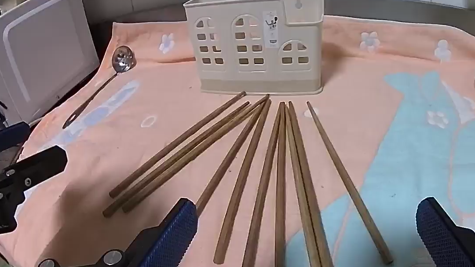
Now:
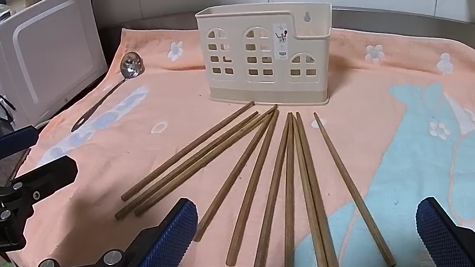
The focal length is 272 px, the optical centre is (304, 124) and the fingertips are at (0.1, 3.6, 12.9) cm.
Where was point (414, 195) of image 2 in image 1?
[411, 187]
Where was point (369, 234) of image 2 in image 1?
[364, 229]
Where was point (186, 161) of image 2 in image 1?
[174, 155]
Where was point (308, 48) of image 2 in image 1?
[300, 35]
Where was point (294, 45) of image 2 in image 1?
[285, 32]
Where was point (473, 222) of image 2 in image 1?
[474, 216]
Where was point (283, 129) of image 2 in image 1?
[274, 120]
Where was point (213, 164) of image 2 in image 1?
[203, 157]
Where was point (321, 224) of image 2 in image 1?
[314, 219]
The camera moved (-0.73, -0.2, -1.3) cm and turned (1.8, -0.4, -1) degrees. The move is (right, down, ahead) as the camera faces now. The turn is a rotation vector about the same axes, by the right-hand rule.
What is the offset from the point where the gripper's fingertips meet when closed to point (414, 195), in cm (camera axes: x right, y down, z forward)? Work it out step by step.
Match in image 1: (411, 187)
Lens distortion: too large to triangulate
Depth by eye: about 26.0 cm
Right of the camera: about 11.5 cm
Down from the camera: about 7.3 cm
From the fingertips = (right, down, depth) - fingertips = (11.5, 7.3, 26.0) - (0.1, 3.6, 12.9) = (11.4, 3.7, 13.1) cm
Between the fingers? no
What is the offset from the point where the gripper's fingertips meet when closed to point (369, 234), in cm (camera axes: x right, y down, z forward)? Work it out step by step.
Match in image 1: (364, 229)
Lens distortion: too large to triangulate
Depth by eye: about 22.7 cm
Right of the camera: about 5.9 cm
Down from the camera: about 9.9 cm
From the fingertips = (right, down, depth) - fingertips = (5.9, 9.9, 22.7) - (0.1, 3.6, 12.9) = (5.8, 6.3, 9.8) cm
Between the fingers? no
